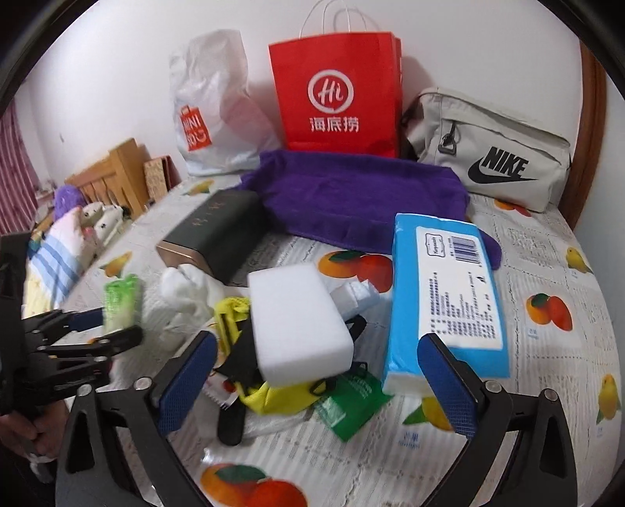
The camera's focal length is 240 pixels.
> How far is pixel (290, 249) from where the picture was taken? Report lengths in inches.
11.3 in.
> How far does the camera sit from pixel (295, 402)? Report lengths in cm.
14.3 cm.
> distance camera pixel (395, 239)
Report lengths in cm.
20.0 cm.
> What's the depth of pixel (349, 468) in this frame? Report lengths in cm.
12.1 cm.
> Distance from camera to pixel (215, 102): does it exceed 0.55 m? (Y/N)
N.
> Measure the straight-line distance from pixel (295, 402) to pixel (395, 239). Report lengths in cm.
15.3 cm.
